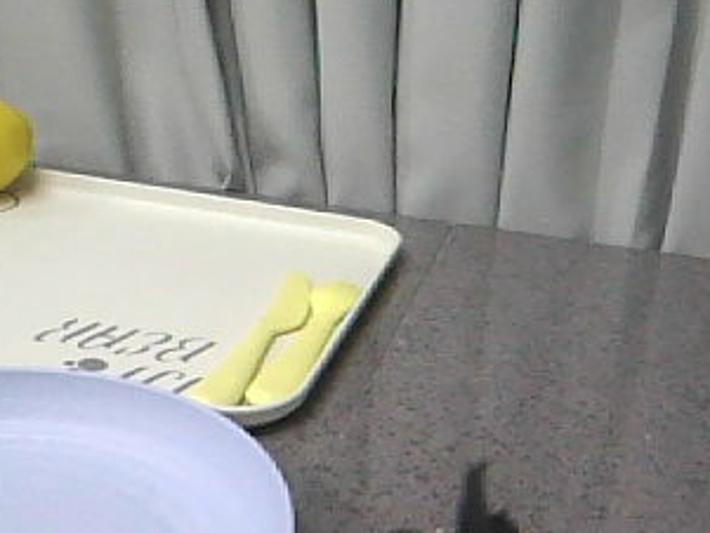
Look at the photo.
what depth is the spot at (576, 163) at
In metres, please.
0.77
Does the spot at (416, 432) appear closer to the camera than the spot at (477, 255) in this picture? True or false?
True
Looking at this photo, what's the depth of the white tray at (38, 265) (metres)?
0.67
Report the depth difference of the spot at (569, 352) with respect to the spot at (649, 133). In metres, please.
-0.13
